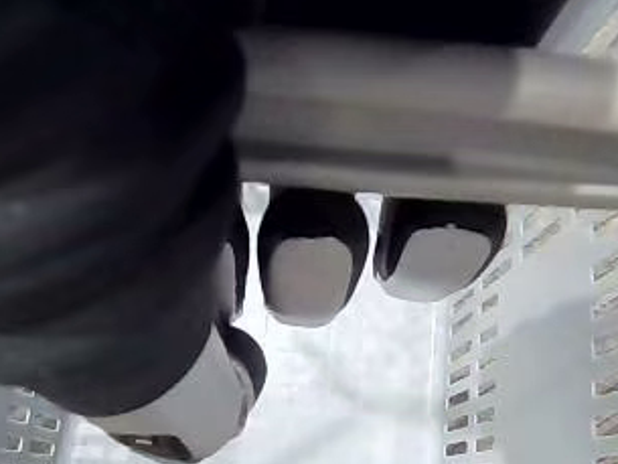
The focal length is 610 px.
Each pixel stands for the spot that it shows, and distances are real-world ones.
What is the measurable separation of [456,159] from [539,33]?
0.02 meters

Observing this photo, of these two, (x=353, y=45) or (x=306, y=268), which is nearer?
(x=353, y=45)

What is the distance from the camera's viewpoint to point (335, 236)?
97mm

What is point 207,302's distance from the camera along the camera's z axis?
0.236 feet

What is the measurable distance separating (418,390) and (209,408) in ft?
0.90

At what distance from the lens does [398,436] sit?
0.34 m

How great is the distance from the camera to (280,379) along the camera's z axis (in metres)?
0.34

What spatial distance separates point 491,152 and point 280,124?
2.1 centimetres

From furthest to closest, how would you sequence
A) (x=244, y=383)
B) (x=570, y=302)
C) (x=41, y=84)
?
(x=570, y=302)
(x=244, y=383)
(x=41, y=84)

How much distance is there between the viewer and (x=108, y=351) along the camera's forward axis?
0.06 metres

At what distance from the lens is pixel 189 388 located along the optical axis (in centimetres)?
8.0

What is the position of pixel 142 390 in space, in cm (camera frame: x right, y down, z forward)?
(-2.1, 2.0, 7.3)

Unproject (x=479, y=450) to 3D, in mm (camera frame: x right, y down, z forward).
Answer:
(82, 106, 300)

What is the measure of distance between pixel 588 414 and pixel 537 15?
0.18 meters

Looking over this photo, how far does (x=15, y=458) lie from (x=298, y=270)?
0.24 m

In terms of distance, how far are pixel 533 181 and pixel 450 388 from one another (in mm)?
290

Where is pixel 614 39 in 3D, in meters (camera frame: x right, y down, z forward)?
(0.102, -0.064, 0.236)

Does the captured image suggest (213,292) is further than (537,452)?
No

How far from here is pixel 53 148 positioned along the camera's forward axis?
0.04m

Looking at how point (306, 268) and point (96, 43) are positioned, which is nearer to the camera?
point (96, 43)

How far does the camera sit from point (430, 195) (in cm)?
7.1

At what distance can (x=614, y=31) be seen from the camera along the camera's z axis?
23.5 centimetres

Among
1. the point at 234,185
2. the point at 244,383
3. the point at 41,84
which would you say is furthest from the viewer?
the point at 244,383
